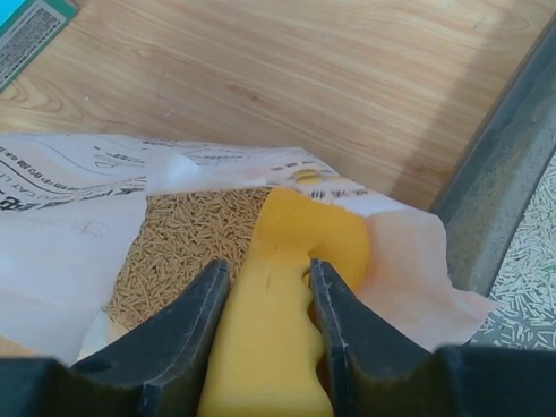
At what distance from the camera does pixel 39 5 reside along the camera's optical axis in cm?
32.5

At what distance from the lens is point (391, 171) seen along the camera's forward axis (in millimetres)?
343

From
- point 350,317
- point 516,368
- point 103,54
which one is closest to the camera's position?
point 516,368

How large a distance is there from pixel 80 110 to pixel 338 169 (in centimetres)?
19.6

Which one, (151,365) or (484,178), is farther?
(484,178)

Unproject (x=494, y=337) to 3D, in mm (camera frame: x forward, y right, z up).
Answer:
(331, 147, -88)

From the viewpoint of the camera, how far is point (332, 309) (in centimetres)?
10.4

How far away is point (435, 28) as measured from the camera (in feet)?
1.116

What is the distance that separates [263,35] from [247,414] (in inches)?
12.39

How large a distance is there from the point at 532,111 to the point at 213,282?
0.210 meters

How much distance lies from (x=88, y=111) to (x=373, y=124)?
209 millimetres

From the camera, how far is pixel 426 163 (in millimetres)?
341

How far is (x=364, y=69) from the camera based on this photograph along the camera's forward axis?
34.4 centimetres

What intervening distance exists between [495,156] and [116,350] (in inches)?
9.21

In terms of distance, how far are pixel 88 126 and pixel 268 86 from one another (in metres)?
0.137

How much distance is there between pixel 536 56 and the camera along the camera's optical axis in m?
0.269

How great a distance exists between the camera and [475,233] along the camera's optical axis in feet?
0.814

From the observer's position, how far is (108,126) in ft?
1.177

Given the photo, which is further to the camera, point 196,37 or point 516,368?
point 196,37

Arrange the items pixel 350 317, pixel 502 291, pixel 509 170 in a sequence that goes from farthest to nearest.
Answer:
pixel 502 291, pixel 509 170, pixel 350 317

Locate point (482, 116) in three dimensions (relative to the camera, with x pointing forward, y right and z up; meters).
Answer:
(0.338, 0.141, 0.063)

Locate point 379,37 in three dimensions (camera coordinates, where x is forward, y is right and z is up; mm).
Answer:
(343, 71, 119)

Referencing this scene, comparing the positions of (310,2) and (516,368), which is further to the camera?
(310,2)
